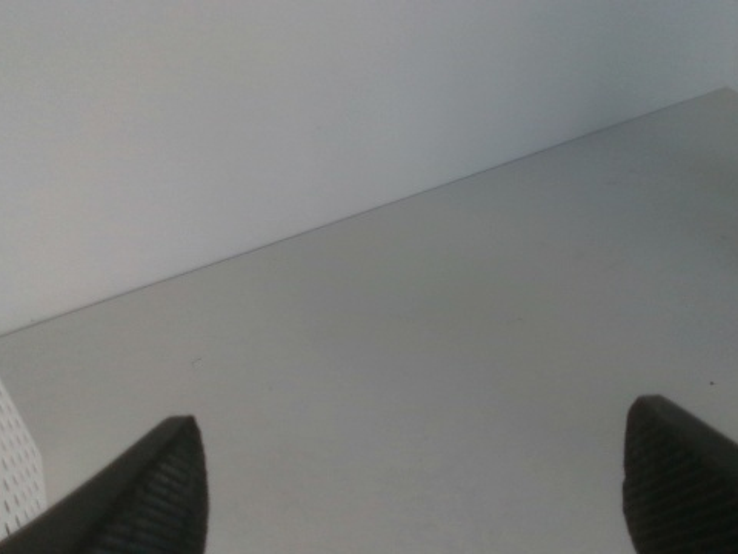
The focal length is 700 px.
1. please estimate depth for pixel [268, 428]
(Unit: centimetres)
53 centimetres
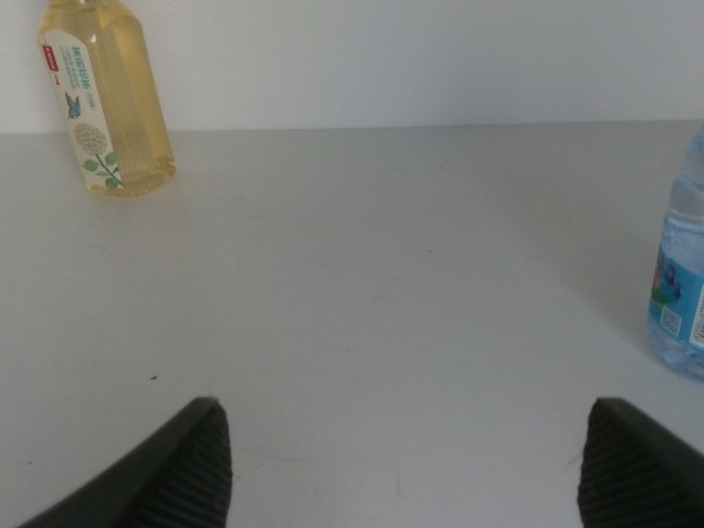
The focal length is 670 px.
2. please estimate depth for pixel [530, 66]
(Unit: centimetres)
57 centimetres
